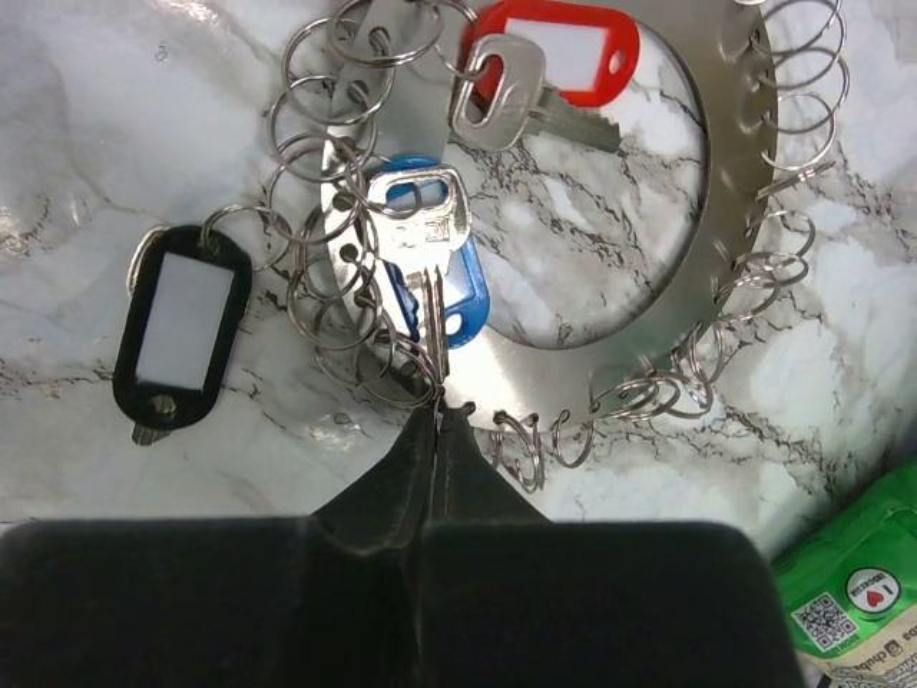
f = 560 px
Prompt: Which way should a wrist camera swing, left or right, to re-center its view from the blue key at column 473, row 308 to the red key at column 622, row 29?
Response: Right.

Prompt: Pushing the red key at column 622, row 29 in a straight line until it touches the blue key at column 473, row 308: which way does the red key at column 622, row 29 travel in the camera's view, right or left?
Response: Left.

